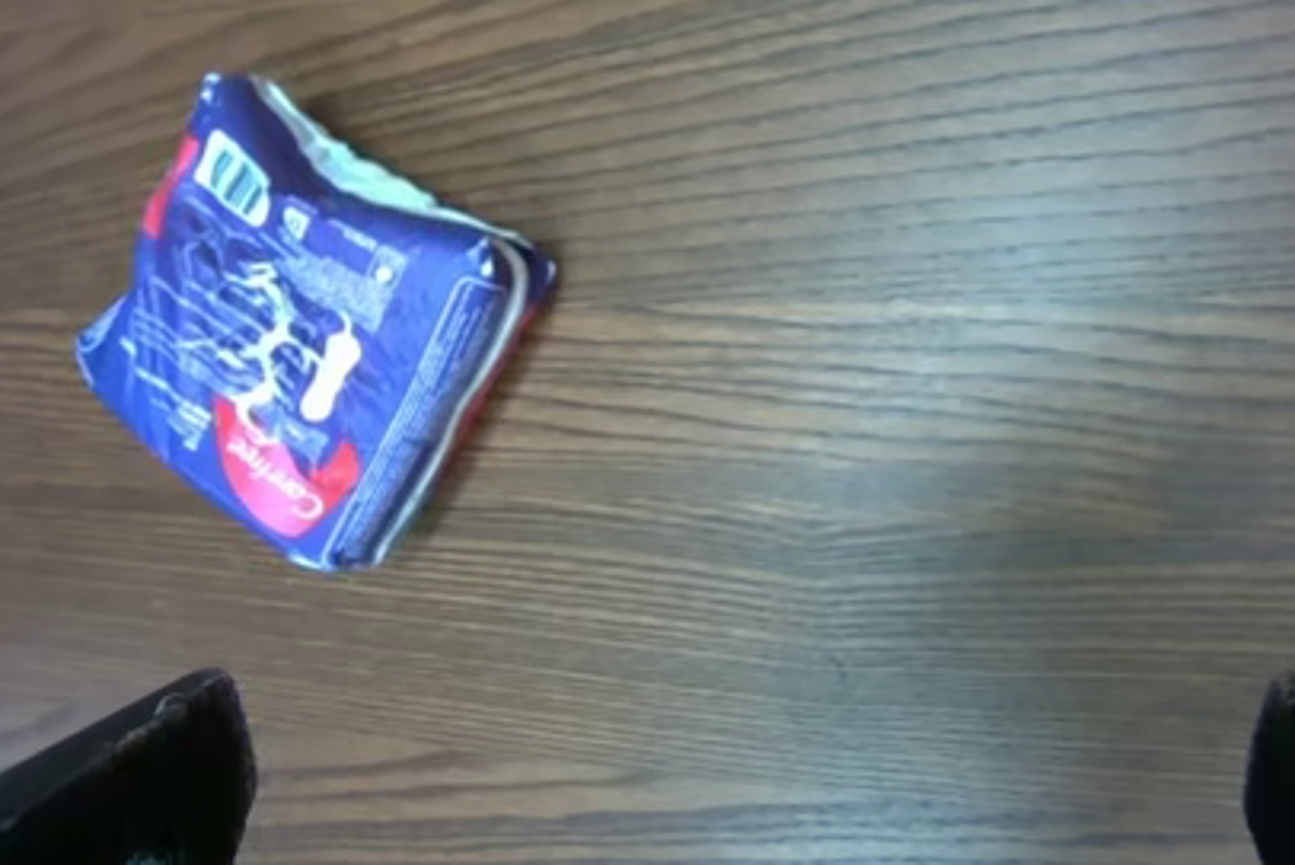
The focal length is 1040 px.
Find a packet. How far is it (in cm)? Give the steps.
Location: (310, 355)
Opposite edges: (195, 483), (388, 170)
Apparent size = √((388 - 195)² + (483 - 170)²) = 368 px
Actual size ≈ 12.5 cm
Depth = focal length · actual size / apparent size = 1040 · 12.5 / 368 = 35.3 cm
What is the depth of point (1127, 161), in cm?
32.7
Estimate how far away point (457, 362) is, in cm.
32.6
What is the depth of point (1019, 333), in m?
0.33
